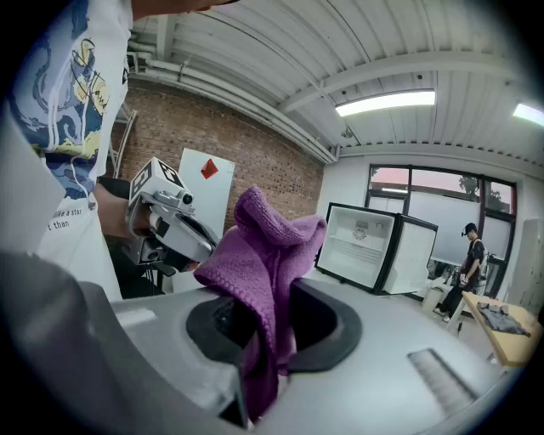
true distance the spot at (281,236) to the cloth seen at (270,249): 14 mm.
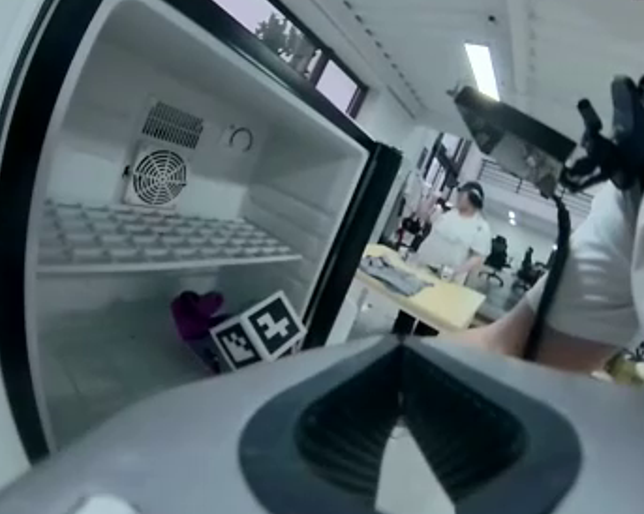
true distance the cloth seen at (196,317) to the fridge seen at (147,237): 154 mm.
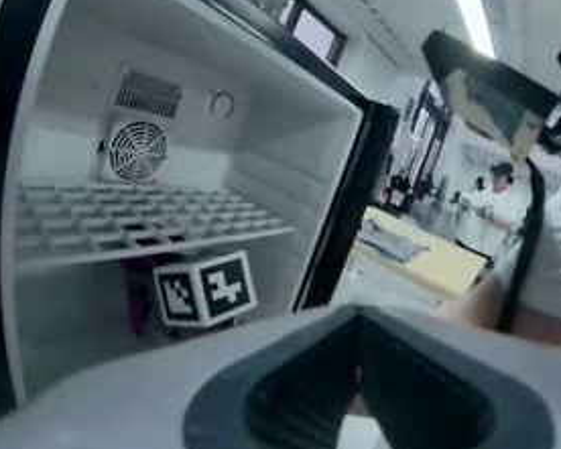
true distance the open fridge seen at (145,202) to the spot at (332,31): 3550 mm.
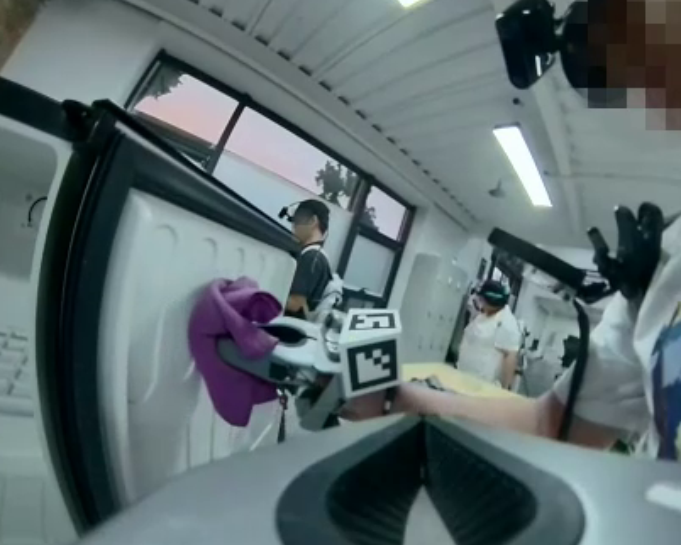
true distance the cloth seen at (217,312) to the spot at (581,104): 2039 mm.
